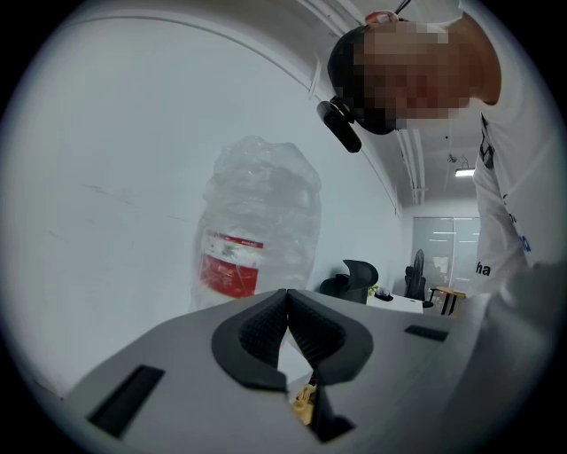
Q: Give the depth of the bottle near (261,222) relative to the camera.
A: ~19.3 centimetres
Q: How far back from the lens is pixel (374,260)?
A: ~123.0 centimetres
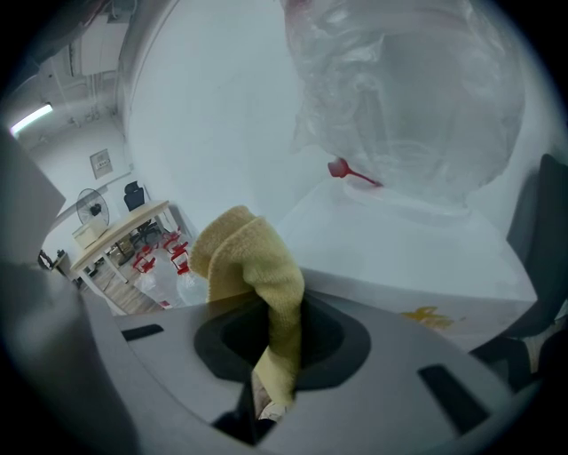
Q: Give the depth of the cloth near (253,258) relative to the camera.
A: ~8.3 centimetres
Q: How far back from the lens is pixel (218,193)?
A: ~55.9 centimetres
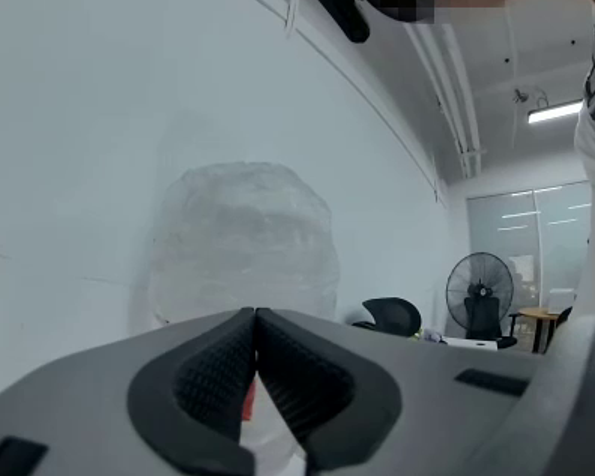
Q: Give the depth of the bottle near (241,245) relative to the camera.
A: ~20.5 centimetres
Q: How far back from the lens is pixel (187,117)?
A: ~37.4 centimetres
